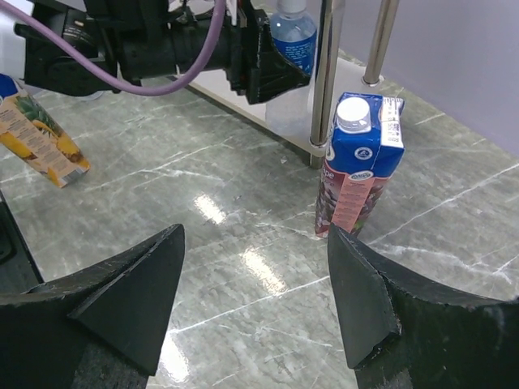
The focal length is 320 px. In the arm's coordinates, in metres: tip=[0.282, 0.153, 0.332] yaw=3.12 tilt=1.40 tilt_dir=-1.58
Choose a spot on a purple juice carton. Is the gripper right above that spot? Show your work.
Purple juice carton: pixel (365, 151)
Spot straight below the gripper: (281, 327)
Offset right in the image: about 0.087 m
Offset up in the image: about 0.123 m
Image right, in the arm's axes = (cos(yaw), sin(yaw)) = (cos(3.12), sin(3.12)) = (-1.000, 0.022)
Image up, in the arm's axes = (-sin(yaw), cos(yaw)) = (-0.022, -1.000)
Move = offset right * image right + offset up * image up = 0.087 * (-1.000, 0.022) + 0.123 * (-0.022, -1.000) = (-0.090, -0.121) m
Goal = tip + move = (0.282, 0.153) + (-0.090, -0.121) = (0.192, 0.032) m
Length of the move = sqrt((-0.090)^2 + (-0.121)^2) = 0.151 m
Lined up (within 0.02 m)? 0.151 >= 0.02, so no
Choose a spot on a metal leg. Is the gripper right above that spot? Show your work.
Metal leg: pixel (383, 32)
Spot straight below the gripper: (281, 327)
Offset right in the image: about 0.160 m
Offset up in the image: about 0.378 m
Image right, in the arm's axes = (cos(yaw), sin(yaw)) = (cos(3.12), sin(3.12)) = (-1.000, 0.022)
Image up, in the arm's axes = (-sin(yaw), cos(yaw)) = (-0.022, -1.000)
Move = offset right * image right + offset up * image up = 0.160 * (-1.000, 0.022) + 0.378 * (-0.022, -1.000) = (-0.168, -0.374) m
Goal = tip + move = (0.282, 0.153) + (-0.168, -0.374) = (0.114, -0.221) m
Length of the move = sqrt((-0.168)^2 + (-0.374)^2) = 0.410 m
Lined up (within 0.02 m)? 0.410 >= 0.02, so no
